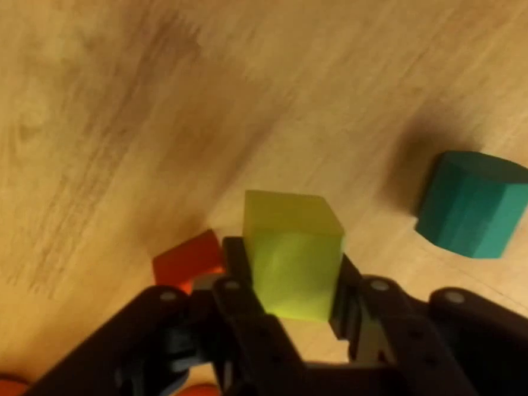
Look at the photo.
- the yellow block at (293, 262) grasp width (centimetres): 3
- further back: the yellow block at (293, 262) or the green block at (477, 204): green block
